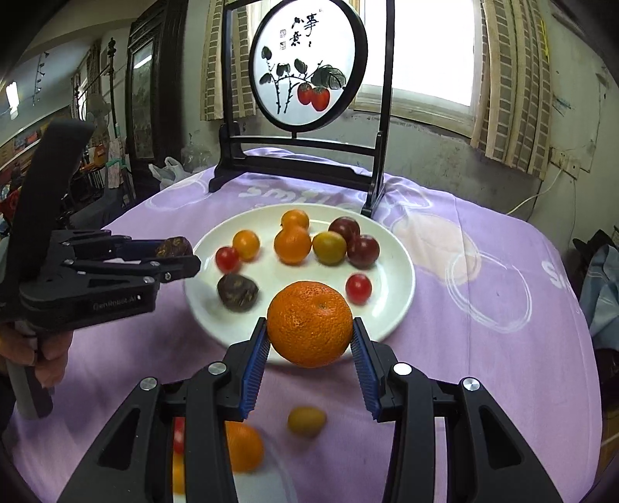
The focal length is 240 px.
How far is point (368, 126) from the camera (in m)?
0.879
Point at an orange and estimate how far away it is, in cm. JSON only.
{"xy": [308, 317], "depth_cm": 10.6}
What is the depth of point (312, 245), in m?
0.284
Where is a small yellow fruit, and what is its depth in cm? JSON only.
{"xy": [306, 421], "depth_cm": 14.2}
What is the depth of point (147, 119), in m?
1.065
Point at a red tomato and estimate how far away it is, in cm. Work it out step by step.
Position in the image: (358, 285)
Opposite edges: (358, 273), (358, 304)
Size in pixels = 304 - 273 = 31 px
True size ~ 3.1 cm
Distance from the camera = focal length * true size / size in pixels = 240 * 3.1 / 31 = 24.0 cm
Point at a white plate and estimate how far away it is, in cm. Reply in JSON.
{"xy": [392, 274], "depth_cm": 26.4}
